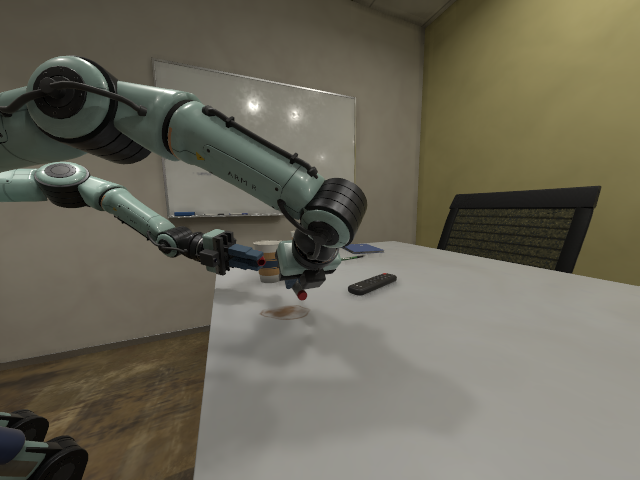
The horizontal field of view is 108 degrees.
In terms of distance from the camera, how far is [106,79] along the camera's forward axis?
0.790 feet

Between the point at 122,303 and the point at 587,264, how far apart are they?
9.720ft

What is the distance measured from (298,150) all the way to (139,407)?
189.7 cm

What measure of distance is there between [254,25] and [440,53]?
5.452ft

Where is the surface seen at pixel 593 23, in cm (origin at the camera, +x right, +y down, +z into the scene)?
(150.5, -119.1, 127.2)

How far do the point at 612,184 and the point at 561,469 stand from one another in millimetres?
1811

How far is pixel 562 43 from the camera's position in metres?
1.390

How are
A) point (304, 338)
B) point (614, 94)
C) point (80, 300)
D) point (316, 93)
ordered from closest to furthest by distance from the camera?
point (304, 338) → point (614, 94) → point (80, 300) → point (316, 93)

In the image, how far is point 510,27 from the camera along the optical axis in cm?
162.6

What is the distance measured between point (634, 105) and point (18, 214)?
3406 millimetres

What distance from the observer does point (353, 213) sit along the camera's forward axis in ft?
0.810

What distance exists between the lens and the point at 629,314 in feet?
1.441

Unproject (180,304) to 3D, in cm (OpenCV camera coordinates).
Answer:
(-105.4, 48.7, 174.6)

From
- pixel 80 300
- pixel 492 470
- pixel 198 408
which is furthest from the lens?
pixel 80 300

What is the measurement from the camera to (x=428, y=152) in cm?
233.1

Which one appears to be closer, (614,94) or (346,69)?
(614,94)

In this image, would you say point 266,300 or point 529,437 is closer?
point 529,437

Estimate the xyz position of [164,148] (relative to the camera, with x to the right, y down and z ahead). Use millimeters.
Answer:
(-178, -105, 265)

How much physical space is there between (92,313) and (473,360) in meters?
2.154

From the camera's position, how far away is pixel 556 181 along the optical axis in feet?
4.769

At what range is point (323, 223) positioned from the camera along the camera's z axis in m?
0.242

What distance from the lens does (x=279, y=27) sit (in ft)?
5.823

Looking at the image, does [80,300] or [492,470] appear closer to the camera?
[492,470]
